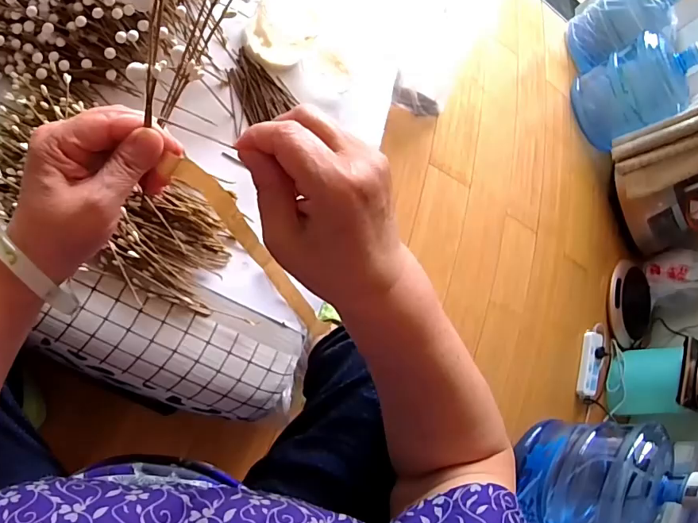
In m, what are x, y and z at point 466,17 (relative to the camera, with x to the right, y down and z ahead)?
(0.366, -0.635, 1.206)

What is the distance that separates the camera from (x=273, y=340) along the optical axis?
0.425 m

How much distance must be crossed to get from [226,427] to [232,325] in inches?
17.28

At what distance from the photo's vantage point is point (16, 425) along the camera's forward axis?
12.11 inches

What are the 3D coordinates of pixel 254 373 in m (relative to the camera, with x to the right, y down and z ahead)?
(-0.078, 0.099, 0.415)

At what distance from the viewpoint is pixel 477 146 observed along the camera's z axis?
116.1 cm

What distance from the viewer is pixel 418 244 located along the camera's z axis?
1.022m

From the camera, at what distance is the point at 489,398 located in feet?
1.115

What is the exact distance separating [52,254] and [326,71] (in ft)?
1.161

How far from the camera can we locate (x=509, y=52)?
130.0 cm

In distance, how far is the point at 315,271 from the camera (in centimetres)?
27.0

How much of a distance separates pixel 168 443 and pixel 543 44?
1.541 meters

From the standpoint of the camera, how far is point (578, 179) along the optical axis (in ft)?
4.525

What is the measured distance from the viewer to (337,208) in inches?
9.56

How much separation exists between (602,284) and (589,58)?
708mm

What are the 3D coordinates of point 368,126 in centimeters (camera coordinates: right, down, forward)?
(2.5, -14.2, 51.1)
